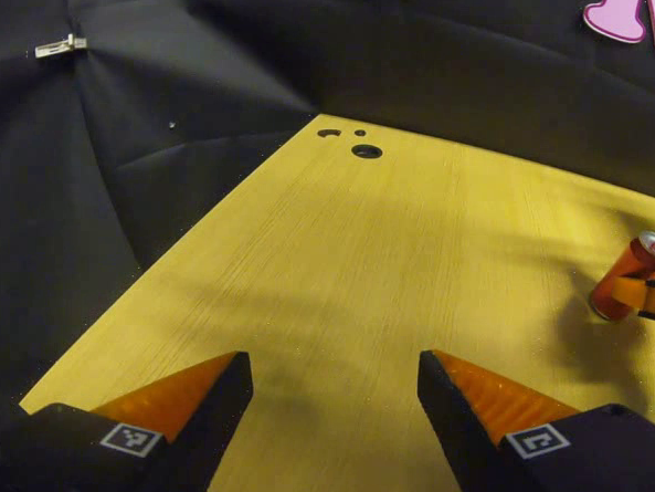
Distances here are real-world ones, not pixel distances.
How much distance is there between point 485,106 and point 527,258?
319 millimetres

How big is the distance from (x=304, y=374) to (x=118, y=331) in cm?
18.0

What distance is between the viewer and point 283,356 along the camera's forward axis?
0.294 meters

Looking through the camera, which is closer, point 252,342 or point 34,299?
point 252,342

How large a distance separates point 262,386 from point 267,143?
578 millimetres

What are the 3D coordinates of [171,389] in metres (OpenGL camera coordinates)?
(-0.058, -0.064, -0.116)

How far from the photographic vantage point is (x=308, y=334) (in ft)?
1.033

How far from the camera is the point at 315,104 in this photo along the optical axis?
2.115ft

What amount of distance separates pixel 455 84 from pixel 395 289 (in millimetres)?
416

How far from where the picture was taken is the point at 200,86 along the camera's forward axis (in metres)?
0.582

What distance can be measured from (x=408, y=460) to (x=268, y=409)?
0.118 metres

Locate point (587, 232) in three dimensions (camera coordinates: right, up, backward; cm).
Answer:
(41.4, 0.9, -45.6)

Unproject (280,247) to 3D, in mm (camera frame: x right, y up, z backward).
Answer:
(-54, -2, -402)

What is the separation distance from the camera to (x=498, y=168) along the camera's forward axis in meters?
0.593

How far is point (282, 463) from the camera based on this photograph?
0.711 ft

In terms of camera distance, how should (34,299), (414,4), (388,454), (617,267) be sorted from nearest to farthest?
(388,454), (617,267), (414,4), (34,299)

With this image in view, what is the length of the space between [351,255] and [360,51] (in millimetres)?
403

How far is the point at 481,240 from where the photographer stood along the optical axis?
0.434 metres

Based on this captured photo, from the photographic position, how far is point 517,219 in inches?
18.67

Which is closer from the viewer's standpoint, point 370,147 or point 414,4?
point 414,4

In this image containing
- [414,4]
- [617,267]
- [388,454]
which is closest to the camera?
[388,454]

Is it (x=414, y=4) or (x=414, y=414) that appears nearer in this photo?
(x=414, y=414)

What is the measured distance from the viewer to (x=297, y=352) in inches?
11.78
